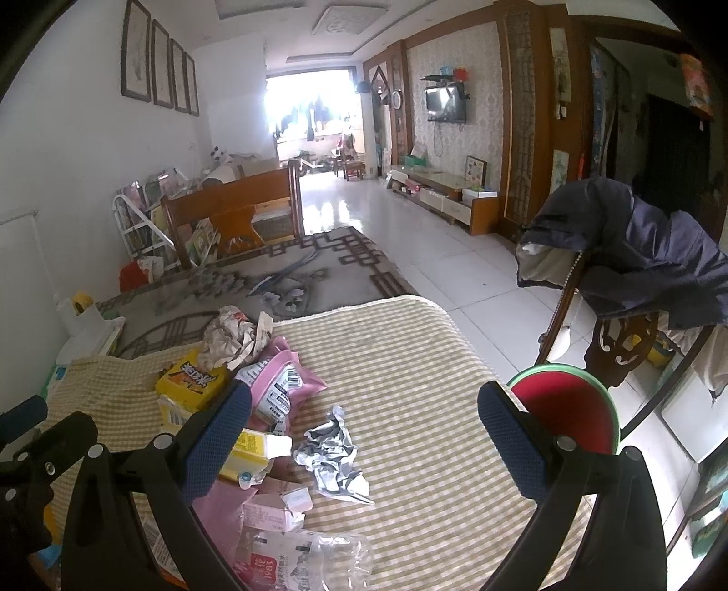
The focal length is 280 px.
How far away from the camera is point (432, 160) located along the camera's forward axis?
316.6 cm

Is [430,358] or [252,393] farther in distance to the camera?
[430,358]

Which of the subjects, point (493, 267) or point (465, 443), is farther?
point (493, 267)

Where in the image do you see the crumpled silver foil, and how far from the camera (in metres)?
[332, 455], 0.211 metres

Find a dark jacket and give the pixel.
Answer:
(637, 254)

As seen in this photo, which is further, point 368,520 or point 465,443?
point 465,443

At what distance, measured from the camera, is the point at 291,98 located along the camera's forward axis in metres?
3.82

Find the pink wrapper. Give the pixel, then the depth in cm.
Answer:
[278, 387], 24.5 cm

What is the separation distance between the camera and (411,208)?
10.061 feet

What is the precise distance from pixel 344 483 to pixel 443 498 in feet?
0.32

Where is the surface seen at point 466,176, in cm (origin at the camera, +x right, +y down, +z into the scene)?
(109.3, -140.2, 265.0)

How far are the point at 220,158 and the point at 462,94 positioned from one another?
9.384 feet

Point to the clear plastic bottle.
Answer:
(337, 559)

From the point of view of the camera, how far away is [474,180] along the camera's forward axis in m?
2.53

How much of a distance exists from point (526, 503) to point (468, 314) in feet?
4.73

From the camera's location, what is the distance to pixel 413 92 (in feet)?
9.60

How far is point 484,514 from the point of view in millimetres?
189

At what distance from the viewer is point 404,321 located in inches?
16.49

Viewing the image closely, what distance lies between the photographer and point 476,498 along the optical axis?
205 millimetres

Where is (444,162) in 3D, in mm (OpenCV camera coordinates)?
(955, -1720, 2958)

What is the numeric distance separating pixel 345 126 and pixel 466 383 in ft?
17.57
